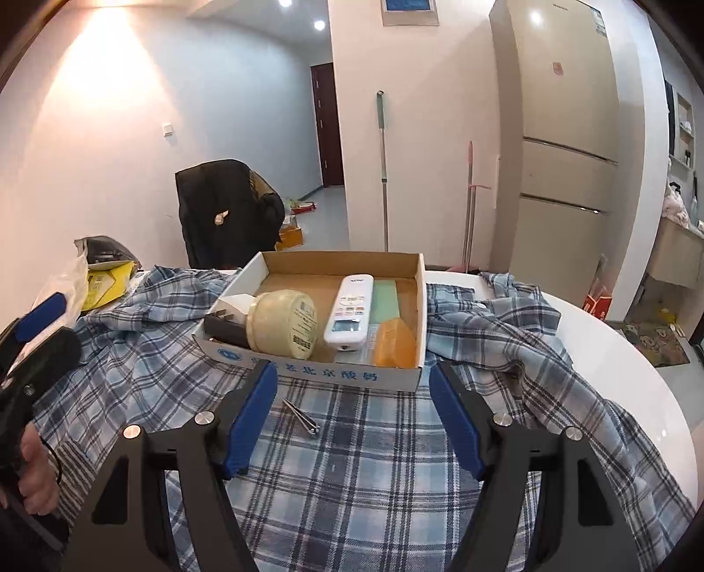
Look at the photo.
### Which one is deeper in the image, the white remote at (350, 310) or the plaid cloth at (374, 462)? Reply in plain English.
The white remote is deeper.

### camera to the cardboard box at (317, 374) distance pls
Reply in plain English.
Depth: 23.6 centimeters.

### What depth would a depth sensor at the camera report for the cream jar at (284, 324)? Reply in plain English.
22.7 centimeters from the camera.

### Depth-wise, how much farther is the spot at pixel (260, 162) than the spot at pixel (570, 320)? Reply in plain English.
231.1 centimeters more distance.

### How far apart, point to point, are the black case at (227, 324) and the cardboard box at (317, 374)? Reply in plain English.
Around 10.7 centimeters.

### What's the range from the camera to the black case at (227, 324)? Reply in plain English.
Its depth is about 25.6 centimeters.

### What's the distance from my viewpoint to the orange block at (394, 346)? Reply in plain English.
It's 22.8 centimeters away.

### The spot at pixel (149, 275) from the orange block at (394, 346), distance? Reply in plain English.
~46.7 centimeters

